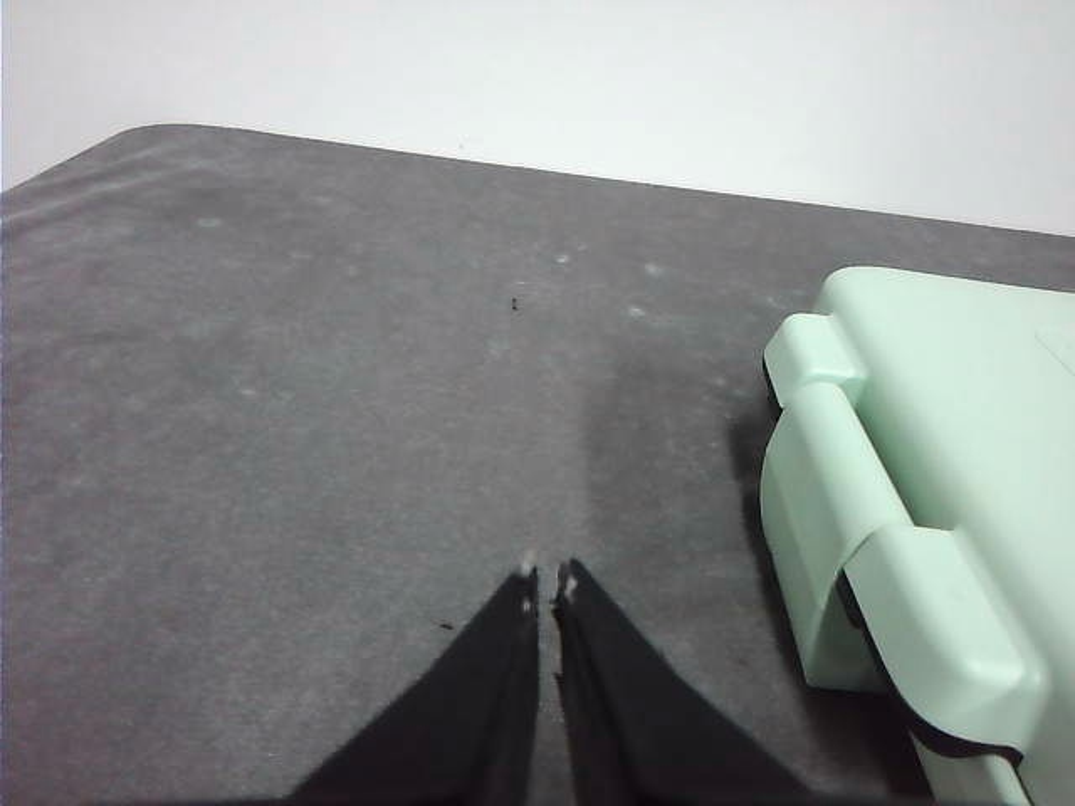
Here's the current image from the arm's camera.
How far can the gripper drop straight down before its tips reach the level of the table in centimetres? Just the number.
11.6

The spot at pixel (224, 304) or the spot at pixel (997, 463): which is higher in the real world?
spot at pixel (997, 463)

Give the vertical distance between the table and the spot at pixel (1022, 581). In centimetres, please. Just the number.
8.6

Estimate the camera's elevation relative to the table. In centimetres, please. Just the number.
20.8

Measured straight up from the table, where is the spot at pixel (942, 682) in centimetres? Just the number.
7.2

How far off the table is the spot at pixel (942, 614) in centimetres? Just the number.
7.9

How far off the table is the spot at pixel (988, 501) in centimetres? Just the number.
8.7

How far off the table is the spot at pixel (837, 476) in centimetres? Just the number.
7.1

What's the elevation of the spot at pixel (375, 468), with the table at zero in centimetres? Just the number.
0.0

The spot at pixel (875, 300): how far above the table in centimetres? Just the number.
8.8

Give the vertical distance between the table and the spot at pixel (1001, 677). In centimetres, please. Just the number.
7.9

